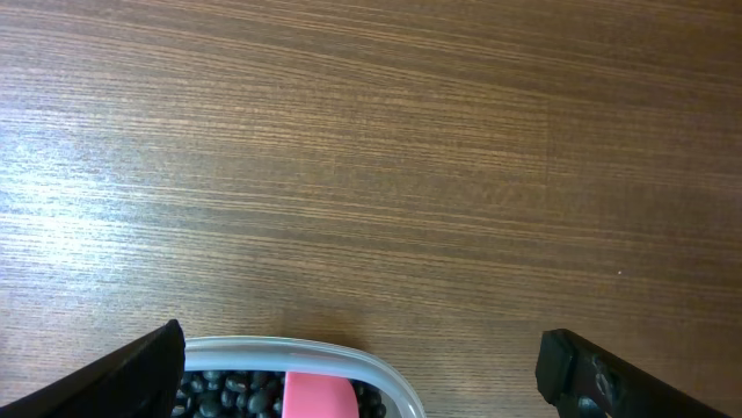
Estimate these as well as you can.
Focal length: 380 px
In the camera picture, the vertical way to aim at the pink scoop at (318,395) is down.
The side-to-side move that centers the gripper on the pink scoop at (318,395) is 23 millimeters left.
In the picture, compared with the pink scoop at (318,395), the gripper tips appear higher.
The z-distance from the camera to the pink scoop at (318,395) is 171 millimeters.
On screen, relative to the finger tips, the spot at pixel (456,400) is lower.
